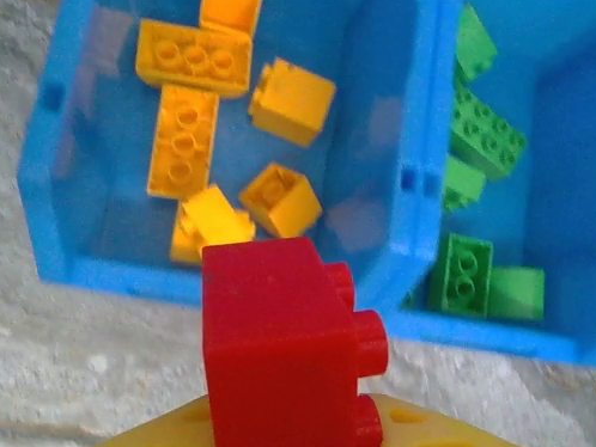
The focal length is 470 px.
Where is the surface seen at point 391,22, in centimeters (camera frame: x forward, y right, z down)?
(24.4, 4.8, -10.3)

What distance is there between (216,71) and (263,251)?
227 millimetres

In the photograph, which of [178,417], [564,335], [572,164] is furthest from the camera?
[572,164]

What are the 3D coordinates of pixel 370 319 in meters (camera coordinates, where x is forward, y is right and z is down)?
(0.067, 0.010, 0.014)

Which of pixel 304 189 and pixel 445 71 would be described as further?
pixel 304 189

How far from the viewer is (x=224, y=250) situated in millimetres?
77

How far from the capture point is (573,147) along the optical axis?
0.312 metres

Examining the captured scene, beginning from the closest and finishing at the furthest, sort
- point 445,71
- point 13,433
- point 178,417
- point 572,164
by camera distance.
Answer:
point 178,417 → point 445,71 → point 13,433 → point 572,164

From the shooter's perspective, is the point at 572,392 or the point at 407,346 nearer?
the point at 407,346

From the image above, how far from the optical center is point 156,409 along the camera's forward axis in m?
0.263

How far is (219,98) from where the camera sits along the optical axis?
298mm

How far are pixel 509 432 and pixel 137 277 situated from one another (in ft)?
0.876

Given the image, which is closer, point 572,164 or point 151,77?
point 151,77

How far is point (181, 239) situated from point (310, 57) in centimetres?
15.7

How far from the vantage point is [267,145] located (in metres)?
0.301

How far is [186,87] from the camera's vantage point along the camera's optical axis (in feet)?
0.908

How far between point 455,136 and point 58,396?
29.0cm

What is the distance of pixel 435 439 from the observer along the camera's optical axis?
6.8cm

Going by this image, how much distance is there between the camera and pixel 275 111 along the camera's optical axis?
273mm

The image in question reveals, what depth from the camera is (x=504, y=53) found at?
35.6cm

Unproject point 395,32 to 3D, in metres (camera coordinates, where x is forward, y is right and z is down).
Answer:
(0.235, 0.048, -0.094)

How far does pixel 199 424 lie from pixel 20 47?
286mm

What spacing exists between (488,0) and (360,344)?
318mm
